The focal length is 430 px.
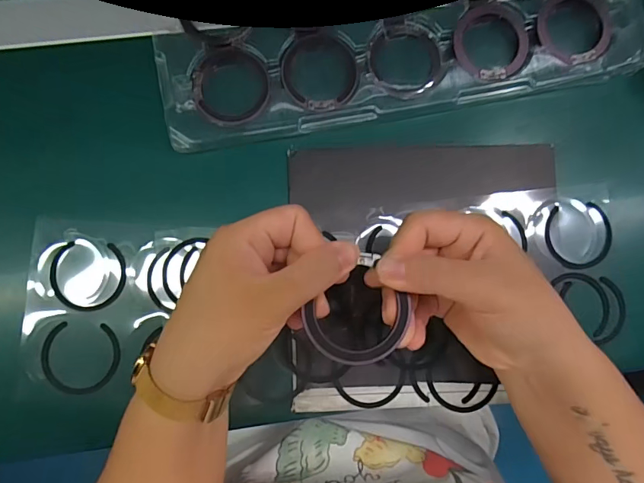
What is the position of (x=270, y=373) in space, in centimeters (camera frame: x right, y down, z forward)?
(-3.7, 9.5, 30.8)

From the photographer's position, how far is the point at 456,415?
0.46 meters

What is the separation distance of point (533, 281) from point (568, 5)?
260 millimetres

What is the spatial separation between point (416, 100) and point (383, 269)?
0.552ft

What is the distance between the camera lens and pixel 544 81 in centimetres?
33.0

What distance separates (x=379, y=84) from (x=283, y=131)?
0.270 ft

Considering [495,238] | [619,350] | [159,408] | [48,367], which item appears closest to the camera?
[159,408]

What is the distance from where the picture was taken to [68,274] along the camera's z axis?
0.31 m

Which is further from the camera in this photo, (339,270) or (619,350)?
(619,350)

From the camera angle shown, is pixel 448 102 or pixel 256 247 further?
pixel 448 102

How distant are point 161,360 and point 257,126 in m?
0.18

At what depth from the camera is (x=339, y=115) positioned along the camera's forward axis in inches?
12.56

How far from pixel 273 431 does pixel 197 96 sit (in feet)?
1.00

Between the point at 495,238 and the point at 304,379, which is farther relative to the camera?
the point at 304,379

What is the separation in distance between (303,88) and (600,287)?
27.0 cm

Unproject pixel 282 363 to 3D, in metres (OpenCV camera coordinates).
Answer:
(-0.029, 0.088, 0.309)

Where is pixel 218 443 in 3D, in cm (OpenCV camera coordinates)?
(-6.0, 11.7, 24.9)

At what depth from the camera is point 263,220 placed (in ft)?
0.72

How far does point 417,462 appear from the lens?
12.12 inches

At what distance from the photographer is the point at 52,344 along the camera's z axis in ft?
1.00

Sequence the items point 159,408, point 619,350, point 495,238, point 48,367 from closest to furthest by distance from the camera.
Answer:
point 159,408, point 495,238, point 48,367, point 619,350

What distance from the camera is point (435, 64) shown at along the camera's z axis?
330 mm

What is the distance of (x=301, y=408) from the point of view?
0.30m
